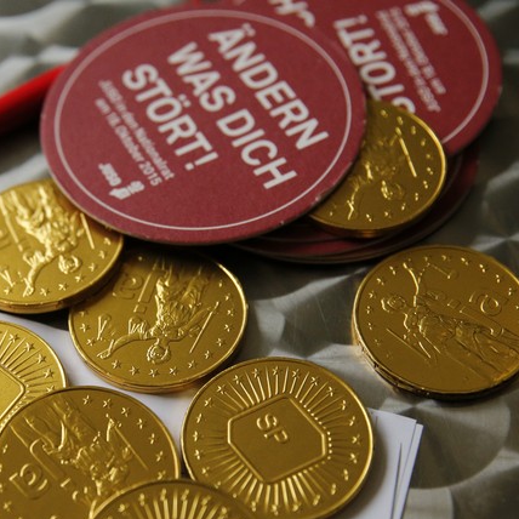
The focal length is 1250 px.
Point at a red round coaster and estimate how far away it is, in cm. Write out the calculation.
Position in the image: (201, 125)
Endpoints: (41, 140), (364, 110)
Span in pixels = sqrt((364 - 41)^2 + (140 - 110)^2) = 324 px
Actual span: about 9.4 cm
Depth = focal length * actual span / span in pixels = 1250 * 9.4 / 324 = 36.3 cm
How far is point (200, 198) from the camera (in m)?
0.35
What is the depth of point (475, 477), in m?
0.32
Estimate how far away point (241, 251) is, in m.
0.36
